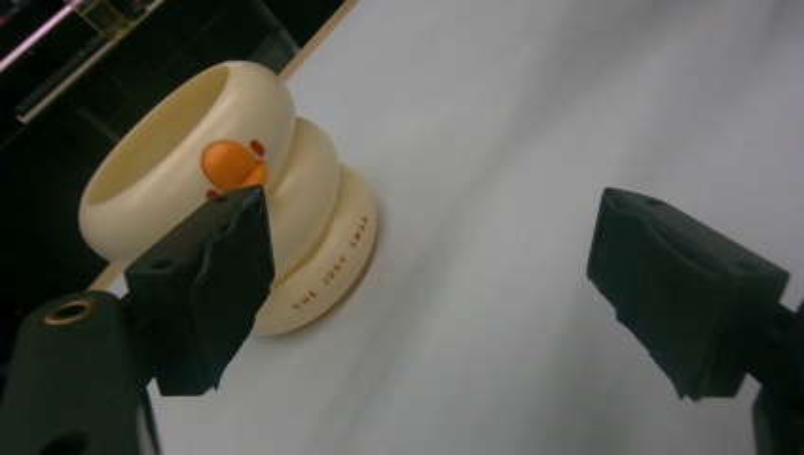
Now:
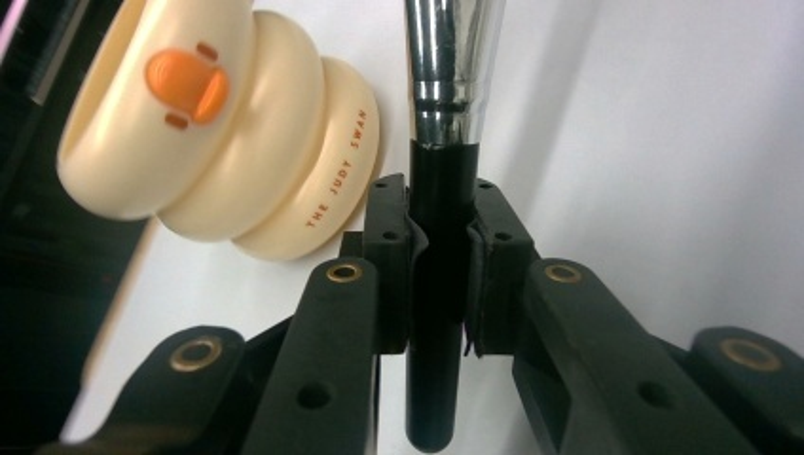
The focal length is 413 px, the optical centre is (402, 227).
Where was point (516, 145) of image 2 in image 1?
[494, 275]
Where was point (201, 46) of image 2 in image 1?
[254, 143]
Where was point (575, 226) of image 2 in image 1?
[536, 356]
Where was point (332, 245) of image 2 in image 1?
[309, 330]
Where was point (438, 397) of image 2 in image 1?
out of view
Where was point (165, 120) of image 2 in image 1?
[206, 196]
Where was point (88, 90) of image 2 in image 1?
[123, 145]
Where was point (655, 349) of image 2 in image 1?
on the gripper
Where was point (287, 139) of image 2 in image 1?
[298, 229]
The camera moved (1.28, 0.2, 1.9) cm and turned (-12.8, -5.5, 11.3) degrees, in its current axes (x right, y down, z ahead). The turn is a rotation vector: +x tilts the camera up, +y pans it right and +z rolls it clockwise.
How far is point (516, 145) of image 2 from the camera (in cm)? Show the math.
In image 1: (494, 275)
Lens distortion: small
Without the rotation = (494, 275) rotated by (12.8, 5.5, -11.3) degrees = (536, 159)
Shift in x = 536 - 516 = 20 px
Pixels from centre = 536 - 402 = 134 px
Depth = (focal length * move right - pixels from centre * move ahead) / shift = (413 * 1.28 - 134 * 1.9) / 20 = (528.64 - 254.6) / 20 = 274.04 / 20 = 13.7 cm
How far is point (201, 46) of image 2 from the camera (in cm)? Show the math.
In image 1: (254, 143)
Lens distortion: small
Without the rotation = (254, 143) rotated by (12.8, 5.5, -11.3) degrees = (266, 75)
Shift in x = 266 - 201 = 65 px
Pixels from centre = 266 - 402 = -136 px
Depth = (focal length * move right - pixels from centre * move ahead) / shift = (413 * 1.28 - (-136) * 1.9) / 65 = (528.64 - (-258.4)) / 65 = 787.04 / 65 = 12.1 cm
